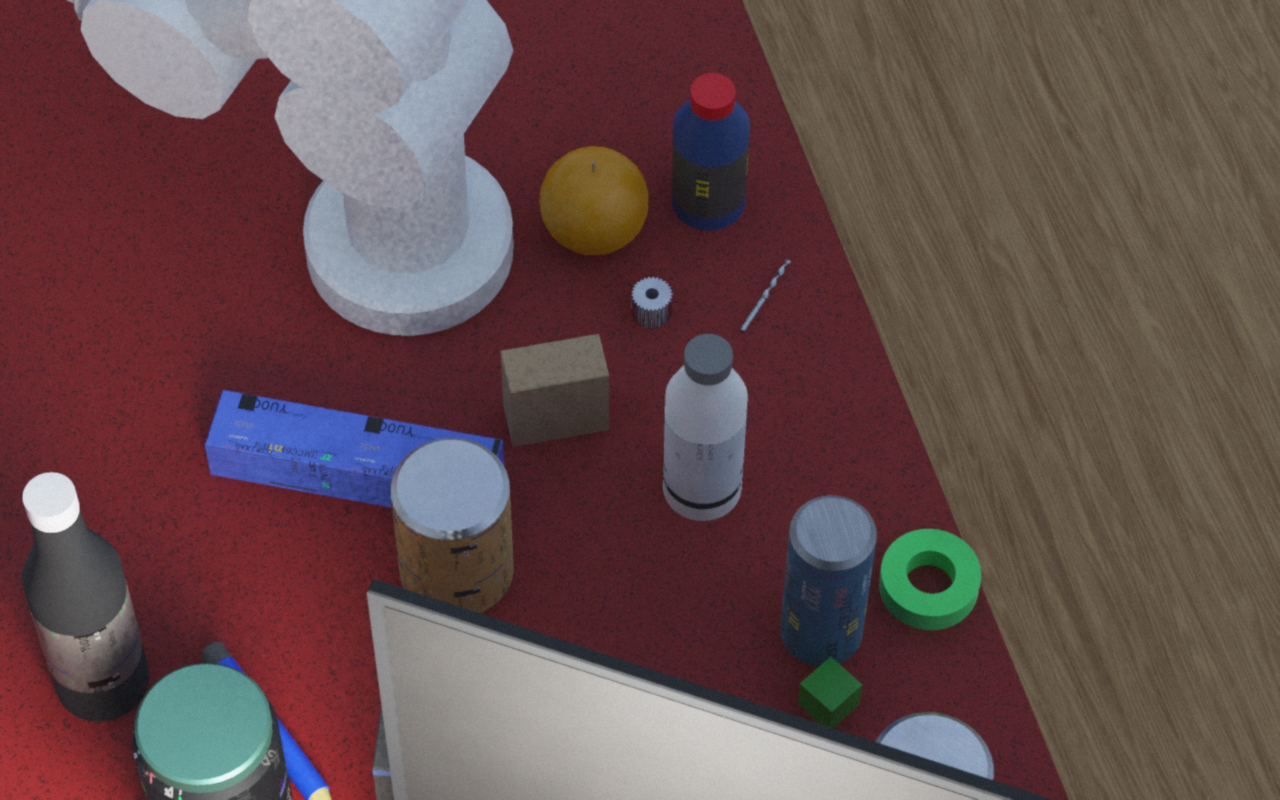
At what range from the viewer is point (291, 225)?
2239 mm

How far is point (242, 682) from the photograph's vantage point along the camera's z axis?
1.89m

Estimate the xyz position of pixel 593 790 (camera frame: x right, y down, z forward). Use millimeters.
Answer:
(-24, 199, 1639)

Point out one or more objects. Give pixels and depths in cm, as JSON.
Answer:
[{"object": "bottle", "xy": [704, 431], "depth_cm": 202.1}, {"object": "box", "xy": [315, 447], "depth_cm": 209.6}]

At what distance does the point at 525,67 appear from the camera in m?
2.31

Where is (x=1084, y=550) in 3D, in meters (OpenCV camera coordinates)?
(0.437, 0.148, 3.162)

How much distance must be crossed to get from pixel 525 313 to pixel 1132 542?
3.728 ft

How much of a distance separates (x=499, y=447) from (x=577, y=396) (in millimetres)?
61

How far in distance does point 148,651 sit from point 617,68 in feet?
1.84

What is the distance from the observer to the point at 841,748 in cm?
150.4

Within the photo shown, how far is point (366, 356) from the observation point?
218.2 centimetres

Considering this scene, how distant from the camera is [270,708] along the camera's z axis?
190.5 centimetres

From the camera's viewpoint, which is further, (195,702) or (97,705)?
(97,705)

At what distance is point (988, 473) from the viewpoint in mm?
3209

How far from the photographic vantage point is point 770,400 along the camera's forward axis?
2165 mm

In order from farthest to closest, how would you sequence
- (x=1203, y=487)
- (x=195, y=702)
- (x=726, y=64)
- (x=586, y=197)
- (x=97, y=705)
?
1. (x=1203, y=487)
2. (x=726, y=64)
3. (x=586, y=197)
4. (x=97, y=705)
5. (x=195, y=702)

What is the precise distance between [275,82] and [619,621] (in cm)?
50.3

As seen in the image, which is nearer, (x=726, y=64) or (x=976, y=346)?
(x=726, y=64)
